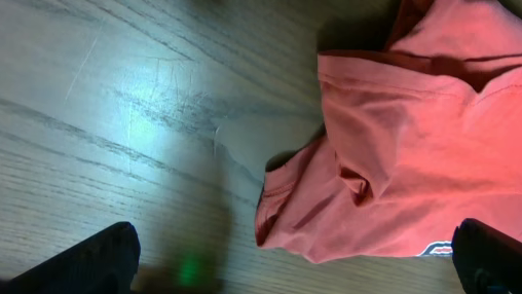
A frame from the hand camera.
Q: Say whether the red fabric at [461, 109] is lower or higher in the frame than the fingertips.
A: In the frame, the red fabric at [461, 109] appears higher than the fingertips.
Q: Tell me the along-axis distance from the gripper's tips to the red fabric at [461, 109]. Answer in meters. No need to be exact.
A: Something like 0.13 m.
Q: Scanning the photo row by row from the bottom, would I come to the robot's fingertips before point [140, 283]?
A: No.
